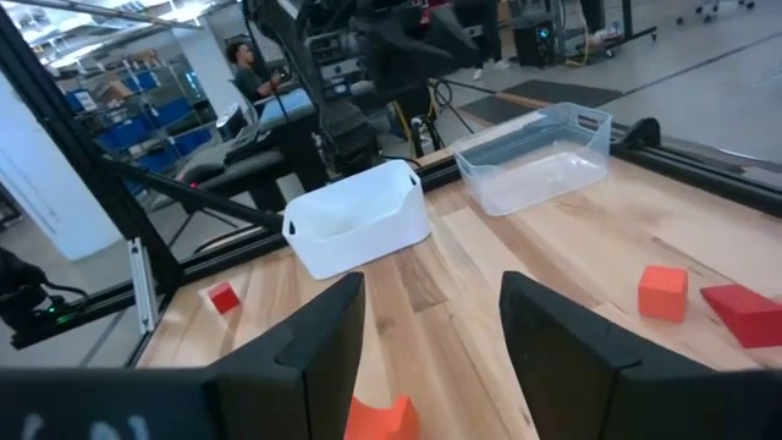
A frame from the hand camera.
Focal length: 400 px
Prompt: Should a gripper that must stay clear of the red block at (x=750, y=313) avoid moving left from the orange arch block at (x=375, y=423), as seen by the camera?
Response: no

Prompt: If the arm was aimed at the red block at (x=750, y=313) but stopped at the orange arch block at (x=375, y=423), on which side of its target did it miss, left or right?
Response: left

